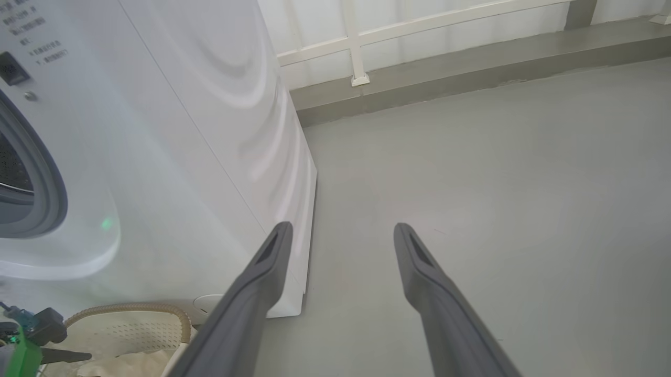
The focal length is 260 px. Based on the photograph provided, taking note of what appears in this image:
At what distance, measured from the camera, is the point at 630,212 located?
1.545 feet

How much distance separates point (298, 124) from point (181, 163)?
18.84 inches

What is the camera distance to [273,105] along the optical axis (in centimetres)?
51.1

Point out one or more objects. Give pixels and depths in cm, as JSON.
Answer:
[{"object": "white rail", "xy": [356, 47], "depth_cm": 100.1}, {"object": "grey gasket", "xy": [50, 183], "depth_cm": 27.2}]

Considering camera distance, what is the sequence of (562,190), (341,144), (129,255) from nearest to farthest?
(129,255) → (562,190) → (341,144)

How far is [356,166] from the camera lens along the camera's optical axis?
0.810 meters

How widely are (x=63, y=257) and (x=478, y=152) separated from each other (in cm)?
90.6

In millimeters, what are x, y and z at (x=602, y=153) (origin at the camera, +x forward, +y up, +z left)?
(597, 137, -634)

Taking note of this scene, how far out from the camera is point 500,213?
0.549 metres

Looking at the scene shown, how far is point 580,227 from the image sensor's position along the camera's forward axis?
479 millimetres

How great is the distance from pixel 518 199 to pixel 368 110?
66.3cm

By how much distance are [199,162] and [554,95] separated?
3.519 feet

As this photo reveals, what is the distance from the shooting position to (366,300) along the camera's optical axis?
1.586ft

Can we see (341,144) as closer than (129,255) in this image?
No

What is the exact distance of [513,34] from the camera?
1.045 metres

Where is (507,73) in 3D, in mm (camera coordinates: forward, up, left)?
(927, 500, -619)

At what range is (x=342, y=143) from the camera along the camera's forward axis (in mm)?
940

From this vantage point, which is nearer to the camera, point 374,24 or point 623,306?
point 623,306
